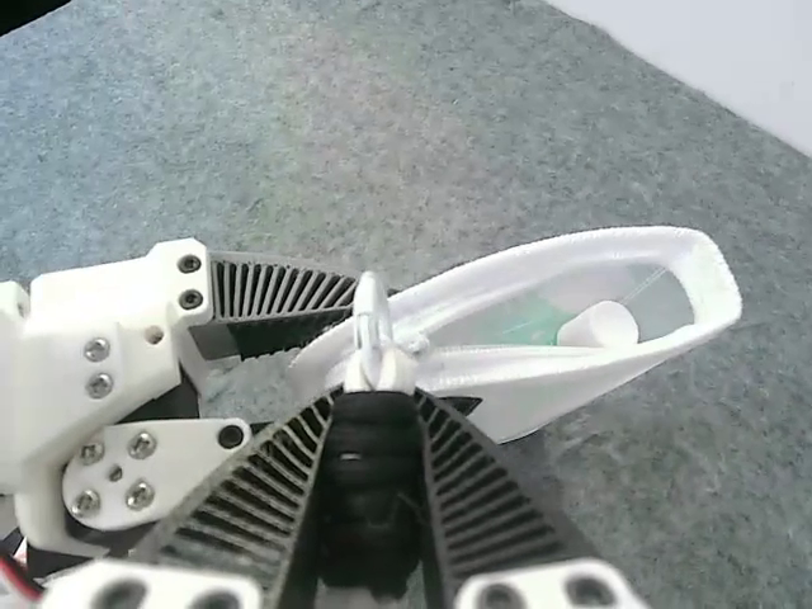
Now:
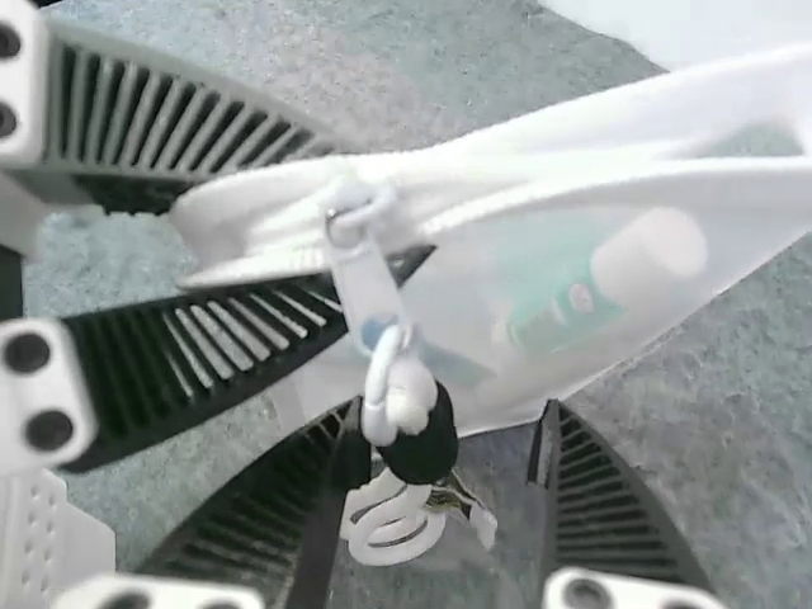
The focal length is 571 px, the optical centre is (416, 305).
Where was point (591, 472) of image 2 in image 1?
on the gripper
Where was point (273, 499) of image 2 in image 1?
on the gripper
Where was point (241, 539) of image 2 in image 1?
on the gripper
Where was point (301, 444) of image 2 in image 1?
on the gripper
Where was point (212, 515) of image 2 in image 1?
on the gripper
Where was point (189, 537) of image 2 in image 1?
on the gripper
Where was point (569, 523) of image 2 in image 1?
on the gripper
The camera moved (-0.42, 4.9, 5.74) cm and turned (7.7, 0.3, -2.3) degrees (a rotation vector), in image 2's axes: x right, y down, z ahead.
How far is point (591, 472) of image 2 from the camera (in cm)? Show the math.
Match in image 1: it moves with the camera, so can't triangulate
Depth by eye ~ 10.9 cm
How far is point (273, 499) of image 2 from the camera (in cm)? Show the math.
Match in image 1: it moves with the camera, so can't triangulate
Depth by eye ~ 9.5 cm
